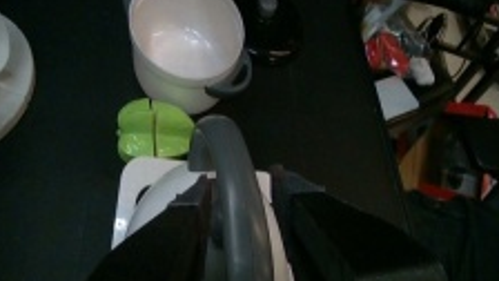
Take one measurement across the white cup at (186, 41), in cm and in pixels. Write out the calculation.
Real size ≈ 12.3 cm
Opposite edges: (131, 50), (243, 32)
Size in the image = √((243 − 131)² + (50 − 32)²) = 113 px
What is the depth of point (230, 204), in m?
0.166
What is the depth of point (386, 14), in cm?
78.8
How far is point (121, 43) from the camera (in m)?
0.404
